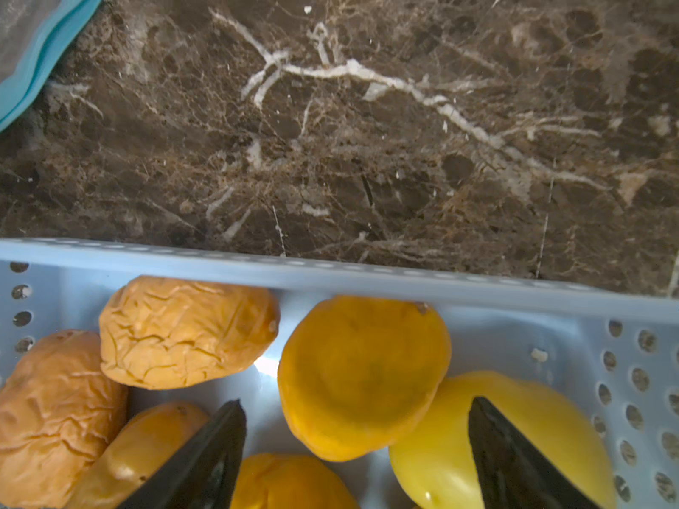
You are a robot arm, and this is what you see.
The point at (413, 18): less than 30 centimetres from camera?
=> yep
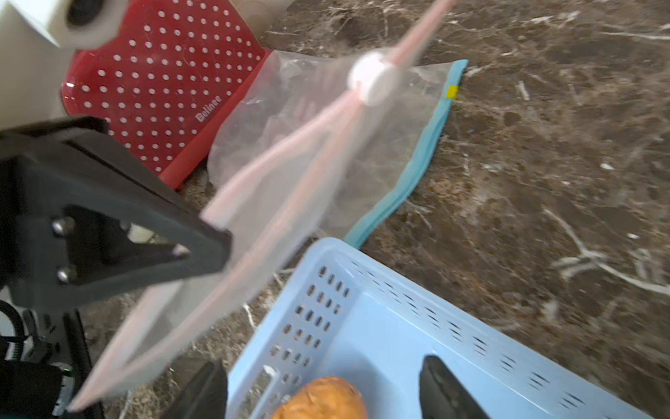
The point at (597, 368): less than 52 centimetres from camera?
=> yep
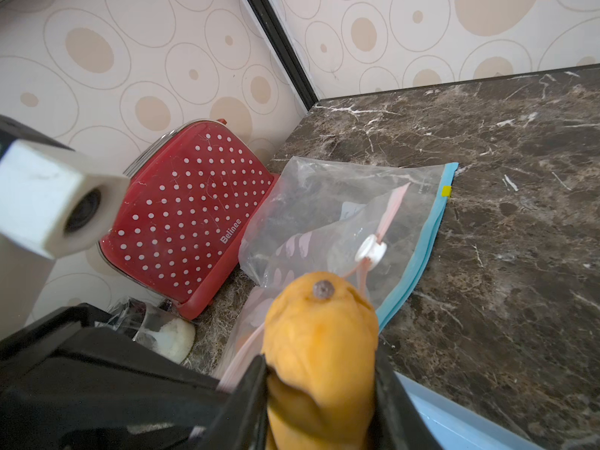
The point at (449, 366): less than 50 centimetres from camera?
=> yep
